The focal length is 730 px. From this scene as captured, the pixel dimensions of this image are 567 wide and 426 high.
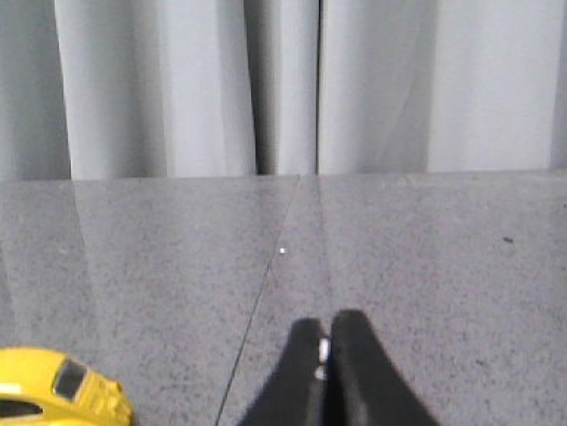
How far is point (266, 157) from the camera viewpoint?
2.364 ft

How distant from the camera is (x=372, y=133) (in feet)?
2.302

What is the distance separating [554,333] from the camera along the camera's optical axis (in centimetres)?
38.4

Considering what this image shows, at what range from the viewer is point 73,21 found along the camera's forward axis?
68.6cm

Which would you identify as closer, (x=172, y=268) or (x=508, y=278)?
(x=508, y=278)

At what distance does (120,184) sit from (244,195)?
0.138 m

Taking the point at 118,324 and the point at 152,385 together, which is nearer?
the point at 152,385

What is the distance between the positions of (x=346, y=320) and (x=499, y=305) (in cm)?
32.8

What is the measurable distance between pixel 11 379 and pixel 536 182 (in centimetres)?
48.5

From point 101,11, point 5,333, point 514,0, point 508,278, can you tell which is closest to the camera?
point 5,333

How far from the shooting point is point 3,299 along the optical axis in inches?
18.47

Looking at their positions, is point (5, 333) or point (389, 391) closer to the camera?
point (389, 391)

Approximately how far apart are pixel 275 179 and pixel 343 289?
0.261m

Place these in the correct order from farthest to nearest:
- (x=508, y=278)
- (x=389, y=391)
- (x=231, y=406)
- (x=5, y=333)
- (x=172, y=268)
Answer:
1. (x=172, y=268)
2. (x=508, y=278)
3. (x=5, y=333)
4. (x=231, y=406)
5. (x=389, y=391)

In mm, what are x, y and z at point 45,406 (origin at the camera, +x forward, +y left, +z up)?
(299, 93, -75)

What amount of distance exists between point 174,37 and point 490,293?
39.5 centimetres

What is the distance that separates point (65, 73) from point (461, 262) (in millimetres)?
431

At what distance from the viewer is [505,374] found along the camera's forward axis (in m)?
0.348

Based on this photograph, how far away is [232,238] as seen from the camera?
547 millimetres

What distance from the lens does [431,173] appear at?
0.691 m

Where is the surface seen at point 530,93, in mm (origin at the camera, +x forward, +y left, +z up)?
(670, -233, 112)

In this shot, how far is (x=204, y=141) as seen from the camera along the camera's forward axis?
707 mm

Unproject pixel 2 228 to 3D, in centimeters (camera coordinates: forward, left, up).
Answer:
(59.9, 22.4, -1.2)
